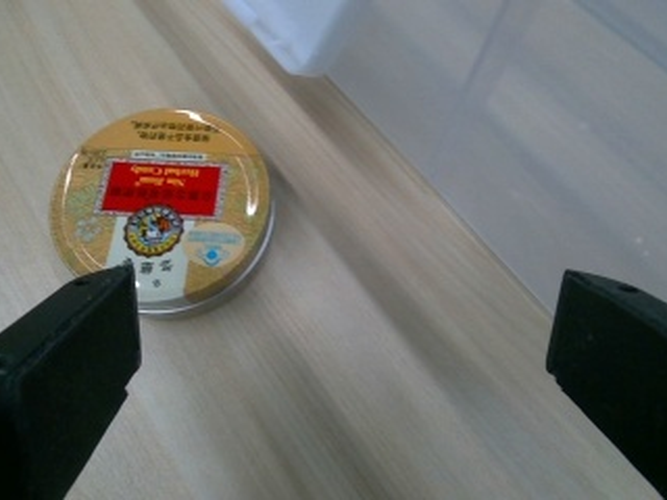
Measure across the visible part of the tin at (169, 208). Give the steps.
Physical size ≈ 7.1 cm
Edges: (76, 154), (260, 260)
Size in the image = sqrt((260 - 76)^2 + (260 - 154)^2) = 212 px
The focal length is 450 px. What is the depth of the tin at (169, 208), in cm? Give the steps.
Depth = focal length * physical size / size in the image = 450 * 7.1 / 212 = 15.1 cm
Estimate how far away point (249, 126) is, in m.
0.183
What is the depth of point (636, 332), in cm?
7.0
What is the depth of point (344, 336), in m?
0.152
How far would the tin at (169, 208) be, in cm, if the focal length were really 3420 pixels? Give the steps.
Depth = focal length * physical size / size in the image = 3420 * 7.1 / 212 = 114.5 cm
